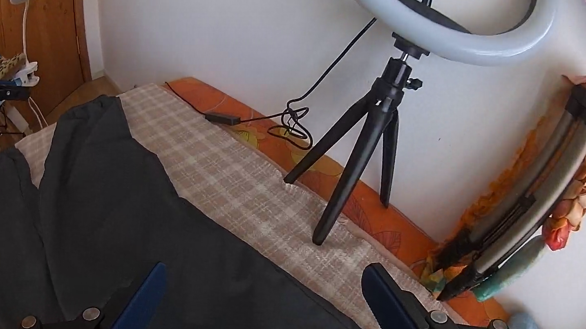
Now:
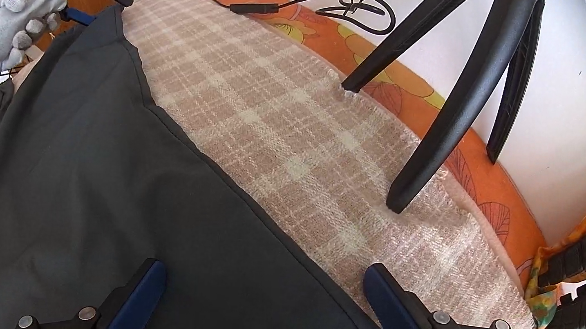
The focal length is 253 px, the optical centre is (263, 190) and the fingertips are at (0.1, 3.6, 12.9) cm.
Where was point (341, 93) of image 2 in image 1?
[284, 185]
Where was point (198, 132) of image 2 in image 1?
[210, 213]
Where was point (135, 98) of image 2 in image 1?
[161, 189]
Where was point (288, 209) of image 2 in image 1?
[264, 248]
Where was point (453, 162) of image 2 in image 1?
[354, 213]
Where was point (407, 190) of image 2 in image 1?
[321, 232]
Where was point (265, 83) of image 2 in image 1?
[241, 182]
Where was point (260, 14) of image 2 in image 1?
[228, 124]
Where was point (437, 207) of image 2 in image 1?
[342, 239]
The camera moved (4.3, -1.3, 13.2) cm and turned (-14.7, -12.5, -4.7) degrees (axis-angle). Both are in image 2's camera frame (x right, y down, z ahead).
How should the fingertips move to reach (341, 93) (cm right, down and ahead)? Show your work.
Match in image 1: (284, 185)
Lens distortion: too large to triangulate
Depth by eye ≈ 16.3 cm
Right of the camera ≈ 5.6 cm
Down from the camera ≈ -6.9 cm
Offset = (right, down, depth) - fingertips = (5.6, -6.9, 16.3) - (0.1, 3.6, 12.9) = (5.5, -10.5, 3.4) cm
Between the fingers? no
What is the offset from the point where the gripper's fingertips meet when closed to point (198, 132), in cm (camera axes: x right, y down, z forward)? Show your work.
Match in image 1: (210, 213)
Lens distortion: small
With the camera's turn undone = (210, 213) rotated by (14.7, 12.5, 4.7) degrees = (267, 146)
Parallax in x = 267 - 198 = 69 px
Pixels from centre = 267 - 263 = 4 px
Depth = (focal length × move right - pixels from centre × move ahead) / parallax = (253 × 4.3 - 4 × 13.2) / 69 = (1087.9 - 52.8) / 69 = 1035.1 / 69 = 15.0 cm
Right of the camera ≈ -4.0 cm
Down from the camera ≈ -3.6 cm
Offset = (right, down, depth) - fingertips = (-4.0, -3.6, 15.0) - (0.1, 3.6, 12.9) = (-4.1, -7.2, 2.1) cm
Between the fingers? no
